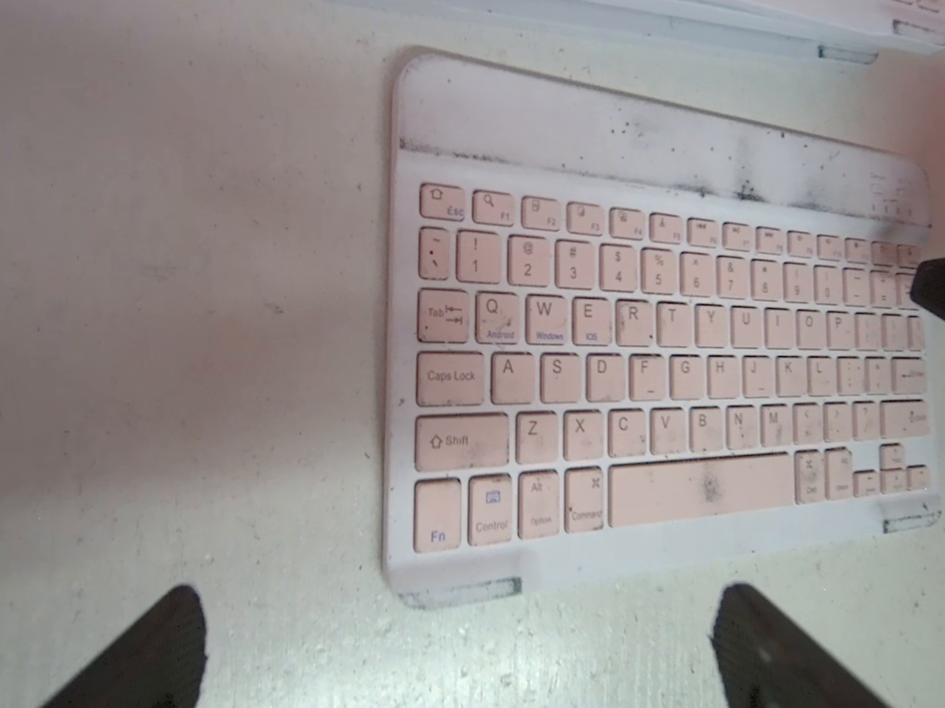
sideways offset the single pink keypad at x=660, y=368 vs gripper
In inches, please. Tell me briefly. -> 2.8 inches to the right, roughly.
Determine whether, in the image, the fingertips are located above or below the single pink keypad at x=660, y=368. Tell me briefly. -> The fingertips appear below the single pink keypad at x=660, y=368 in the image.
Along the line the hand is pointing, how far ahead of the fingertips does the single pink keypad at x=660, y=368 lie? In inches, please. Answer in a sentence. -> The single pink keypad at x=660, y=368 is 4.1 inches ahead.
